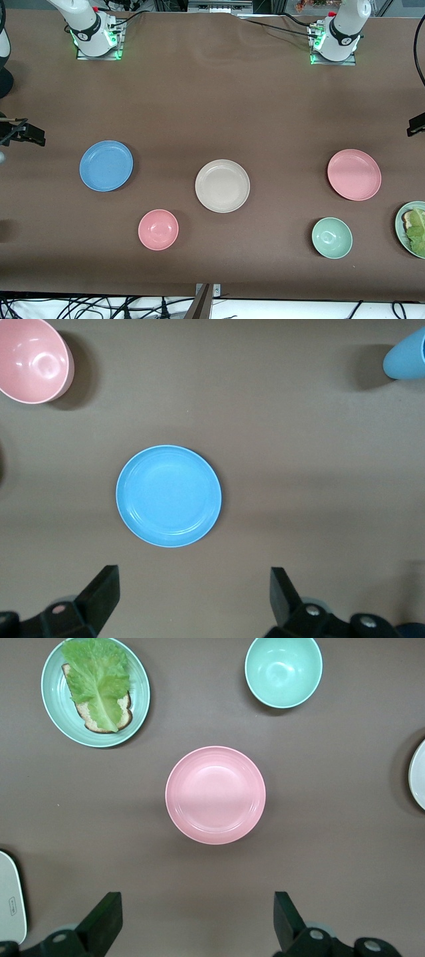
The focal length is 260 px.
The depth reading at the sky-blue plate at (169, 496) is 50.4 centimeters.
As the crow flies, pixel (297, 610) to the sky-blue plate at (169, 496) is 41.8 centimeters.
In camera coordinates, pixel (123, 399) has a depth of 47.2 centimeters.
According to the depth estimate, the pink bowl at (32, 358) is 45.0 centimeters from the camera.
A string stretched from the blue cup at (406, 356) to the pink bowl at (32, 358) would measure 61.8 centimeters.
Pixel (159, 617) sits 56.1 centimeters from the camera.
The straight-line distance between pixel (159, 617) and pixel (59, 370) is 53.2 centimeters.
